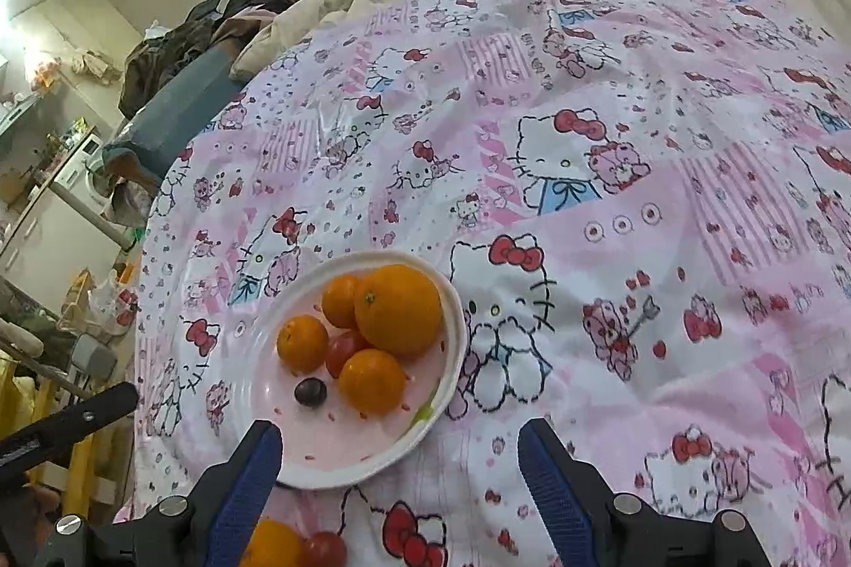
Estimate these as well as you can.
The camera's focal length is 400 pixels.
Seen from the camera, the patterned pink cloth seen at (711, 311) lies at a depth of 19 centimeters.
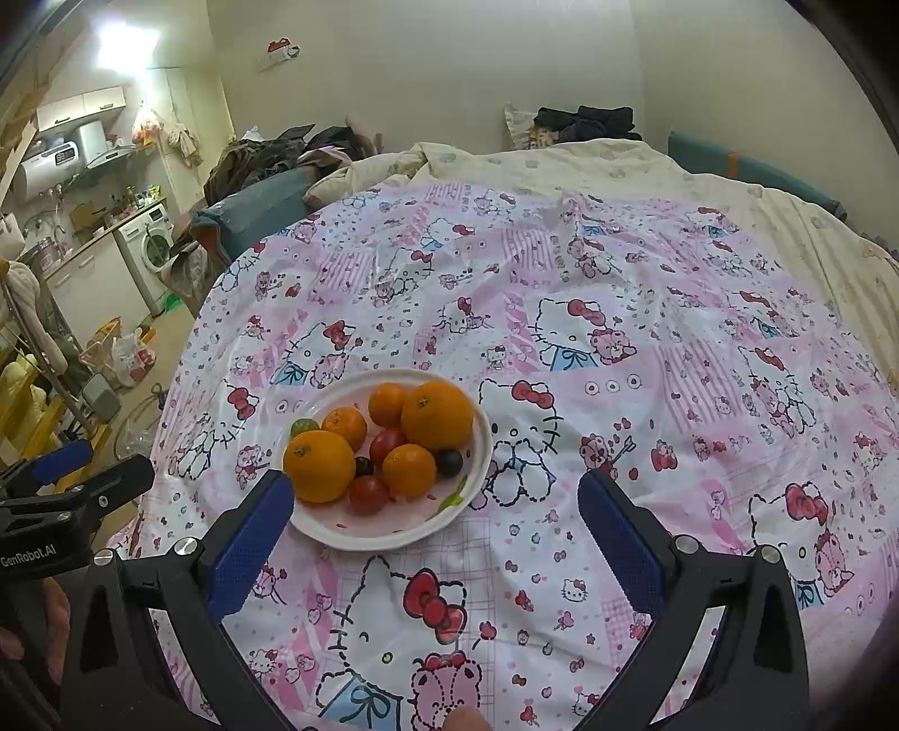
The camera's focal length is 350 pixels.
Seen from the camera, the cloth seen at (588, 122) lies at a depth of 110 centimeters.
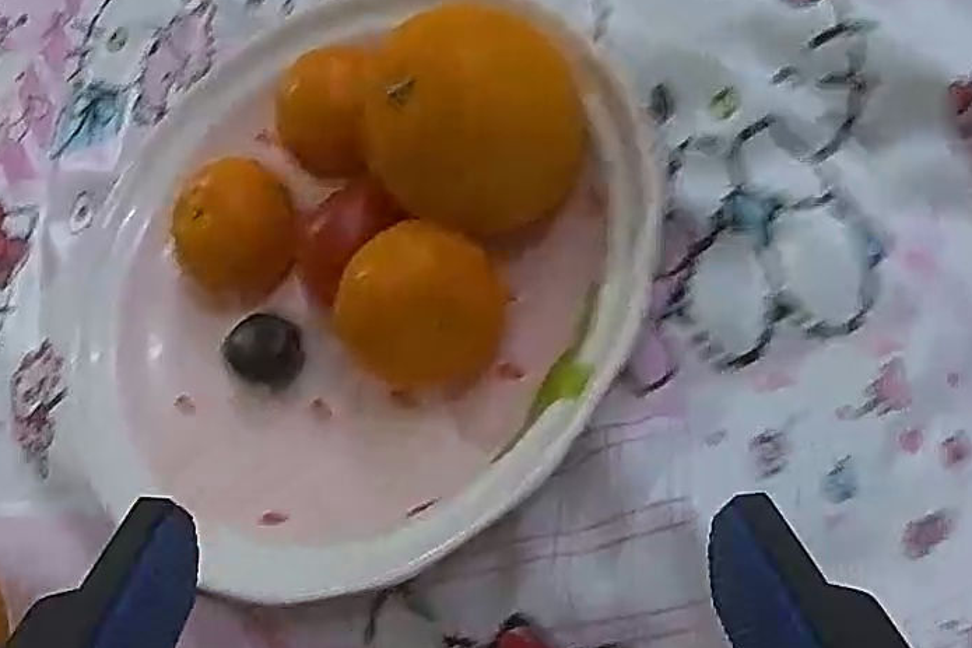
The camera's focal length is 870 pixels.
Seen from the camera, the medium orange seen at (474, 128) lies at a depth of 21 centimeters.
